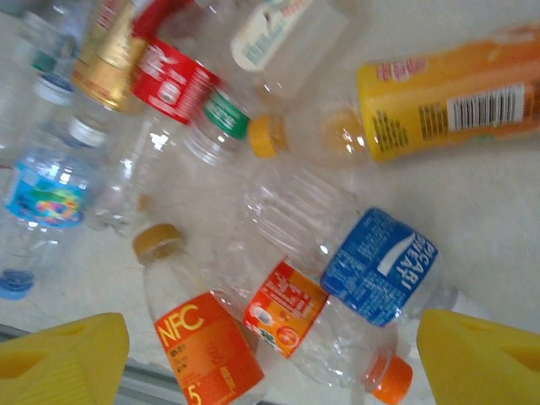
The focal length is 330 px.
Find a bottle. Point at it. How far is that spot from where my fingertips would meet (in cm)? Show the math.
Where the fingertips would meet: pixel (271, 328), depth: about 9.3 cm
Bottle: pixel (216, 369), depth: about 22.9 cm
Forward = object depth - fingertip depth = 22.9 - 9.3 = 13.6 cm
Right of the fingertips: about -3.6 cm
Down from the fingertips: about 8.0 cm
Distance = sqrt(forward^2 + right^2 + down^2) = sqrt(13.6^2 + (-3.6)^2 + 8.0^2) = 16.2 cm
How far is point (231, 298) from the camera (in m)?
0.23
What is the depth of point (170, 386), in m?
0.31
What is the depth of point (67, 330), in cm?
7.9
